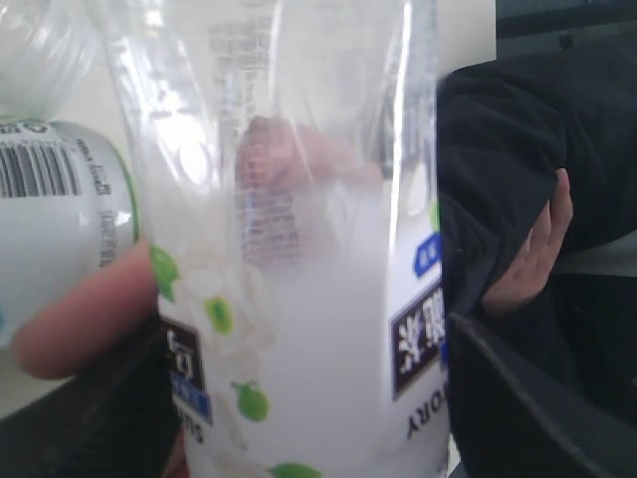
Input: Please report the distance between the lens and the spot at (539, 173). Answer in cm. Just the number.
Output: 33.2
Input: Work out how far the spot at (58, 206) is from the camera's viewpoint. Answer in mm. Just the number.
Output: 128
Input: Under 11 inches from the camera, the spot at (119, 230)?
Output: yes
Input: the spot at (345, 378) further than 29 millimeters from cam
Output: yes
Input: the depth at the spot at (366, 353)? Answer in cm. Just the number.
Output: 6.5
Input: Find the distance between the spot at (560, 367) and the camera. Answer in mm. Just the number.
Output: 473
